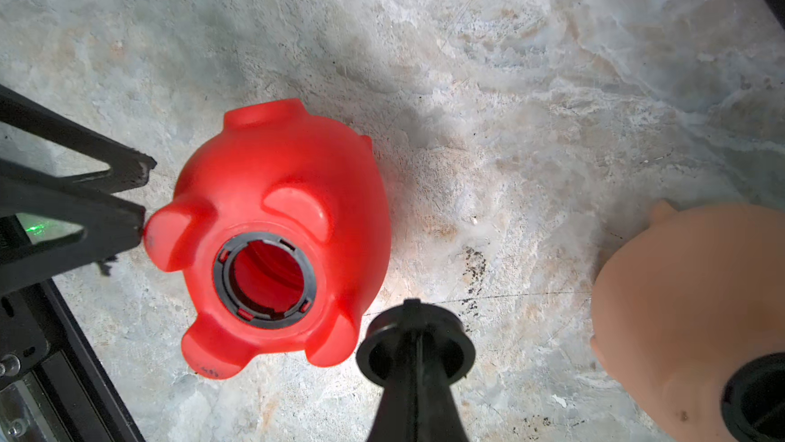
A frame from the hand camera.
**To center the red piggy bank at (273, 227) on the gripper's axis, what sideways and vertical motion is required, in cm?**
5.7 cm to the left, 1.6 cm up

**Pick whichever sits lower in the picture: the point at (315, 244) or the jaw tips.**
the jaw tips

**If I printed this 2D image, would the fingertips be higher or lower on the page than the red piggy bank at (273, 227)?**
lower

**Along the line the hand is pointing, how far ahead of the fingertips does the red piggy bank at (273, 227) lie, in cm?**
about 3.8 cm

